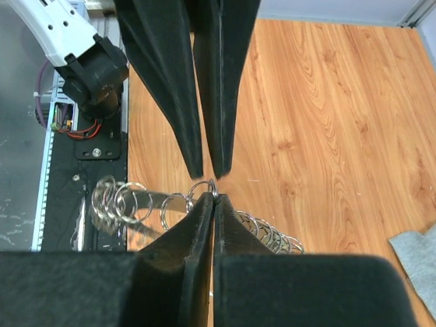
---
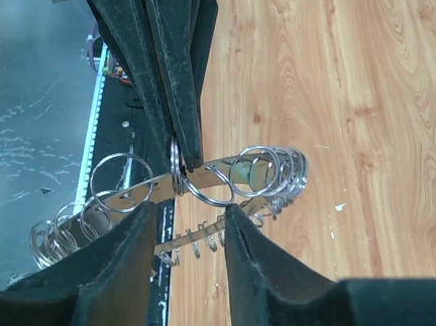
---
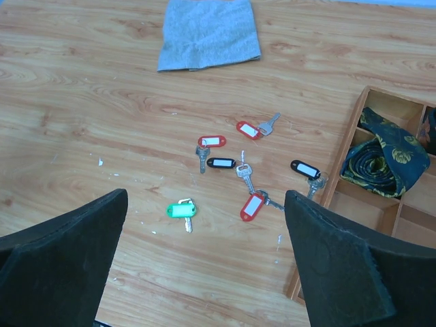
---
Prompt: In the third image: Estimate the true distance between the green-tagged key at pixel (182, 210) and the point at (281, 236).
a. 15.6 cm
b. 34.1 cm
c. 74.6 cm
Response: a

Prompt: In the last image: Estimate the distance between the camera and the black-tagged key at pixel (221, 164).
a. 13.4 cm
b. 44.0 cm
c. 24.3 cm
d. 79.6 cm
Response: b

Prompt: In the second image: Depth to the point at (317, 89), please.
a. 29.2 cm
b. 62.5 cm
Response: b

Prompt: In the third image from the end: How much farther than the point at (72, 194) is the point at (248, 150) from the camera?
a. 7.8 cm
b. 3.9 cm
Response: a

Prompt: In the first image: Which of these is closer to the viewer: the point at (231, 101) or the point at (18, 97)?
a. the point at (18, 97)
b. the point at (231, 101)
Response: b

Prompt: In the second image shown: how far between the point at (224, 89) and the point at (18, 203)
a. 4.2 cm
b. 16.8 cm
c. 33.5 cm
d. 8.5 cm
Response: c

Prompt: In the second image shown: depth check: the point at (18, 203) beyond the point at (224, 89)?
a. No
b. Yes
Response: a

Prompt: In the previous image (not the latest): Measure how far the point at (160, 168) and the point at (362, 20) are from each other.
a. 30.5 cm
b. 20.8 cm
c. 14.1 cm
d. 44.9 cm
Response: d

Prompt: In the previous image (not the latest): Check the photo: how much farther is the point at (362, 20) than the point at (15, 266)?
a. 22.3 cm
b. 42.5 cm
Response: a

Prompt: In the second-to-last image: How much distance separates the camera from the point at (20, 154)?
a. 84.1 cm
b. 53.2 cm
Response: b

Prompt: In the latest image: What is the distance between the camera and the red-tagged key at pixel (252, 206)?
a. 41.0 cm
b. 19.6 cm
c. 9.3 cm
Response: a

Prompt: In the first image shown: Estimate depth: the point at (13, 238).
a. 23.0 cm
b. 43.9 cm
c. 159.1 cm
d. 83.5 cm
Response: b

